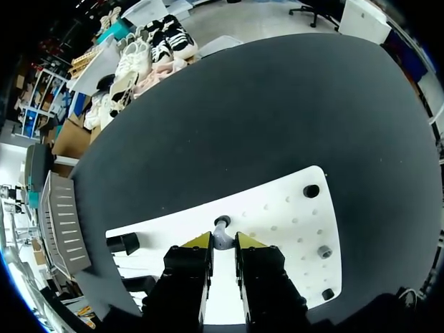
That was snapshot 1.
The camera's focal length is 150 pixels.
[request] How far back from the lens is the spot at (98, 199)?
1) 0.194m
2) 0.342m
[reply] 1) 0.194m
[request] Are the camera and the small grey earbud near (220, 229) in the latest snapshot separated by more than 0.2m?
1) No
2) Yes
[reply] 1) No
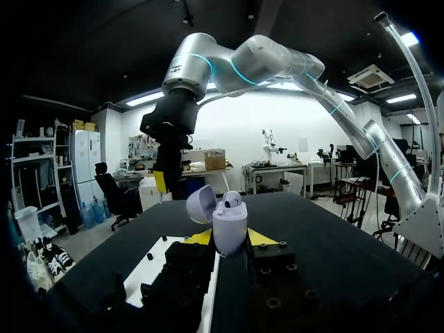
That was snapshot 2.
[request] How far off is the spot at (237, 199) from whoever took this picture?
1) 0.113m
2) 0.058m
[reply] 1) 0.113m
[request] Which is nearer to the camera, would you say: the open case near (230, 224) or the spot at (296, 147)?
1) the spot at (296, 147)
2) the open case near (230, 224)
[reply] 2) the open case near (230, 224)
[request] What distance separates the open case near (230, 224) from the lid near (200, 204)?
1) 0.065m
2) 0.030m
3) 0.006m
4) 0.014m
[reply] 2) 0.030m
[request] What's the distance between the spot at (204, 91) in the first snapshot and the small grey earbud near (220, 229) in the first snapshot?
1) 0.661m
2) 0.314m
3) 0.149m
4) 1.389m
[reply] 3) 0.149m
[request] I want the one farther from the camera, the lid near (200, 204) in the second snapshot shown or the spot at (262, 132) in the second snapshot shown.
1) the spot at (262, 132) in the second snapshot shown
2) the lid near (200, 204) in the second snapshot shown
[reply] 1) the spot at (262, 132) in the second snapshot shown
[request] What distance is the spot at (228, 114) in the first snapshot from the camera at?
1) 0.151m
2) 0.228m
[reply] 1) 0.151m
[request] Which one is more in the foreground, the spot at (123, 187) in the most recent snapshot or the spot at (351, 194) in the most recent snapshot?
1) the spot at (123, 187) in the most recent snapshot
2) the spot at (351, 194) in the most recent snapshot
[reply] 2) the spot at (351, 194) in the most recent snapshot
